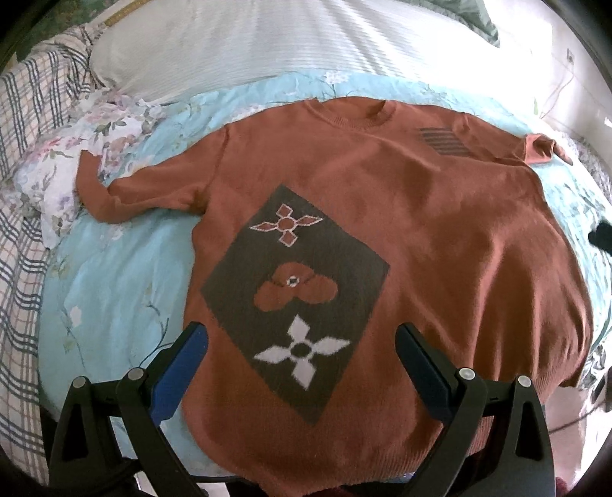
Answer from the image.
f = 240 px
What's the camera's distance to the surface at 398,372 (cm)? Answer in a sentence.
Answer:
Measured from the camera, the surface at 398,372 is 15.9 cm away.
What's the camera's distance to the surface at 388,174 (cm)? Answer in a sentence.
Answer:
Measured from the camera, the surface at 388,174 is 29.0 cm away.
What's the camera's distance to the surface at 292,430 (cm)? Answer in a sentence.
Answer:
Measured from the camera, the surface at 292,430 is 14.1 cm away.
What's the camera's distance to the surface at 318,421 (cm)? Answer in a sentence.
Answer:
Measured from the camera, the surface at 318,421 is 14.4 cm away.
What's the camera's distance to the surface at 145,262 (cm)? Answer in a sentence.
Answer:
Measured from the camera, the surface at 145,262 is 26.9 cm away.
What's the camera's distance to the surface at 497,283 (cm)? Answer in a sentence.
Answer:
Measured from the camera, the surface at 497,283 is 18.4 cm away.
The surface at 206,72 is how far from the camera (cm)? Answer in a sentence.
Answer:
Measured from the camera, the surface at 206,72 is 45.7 cm away.
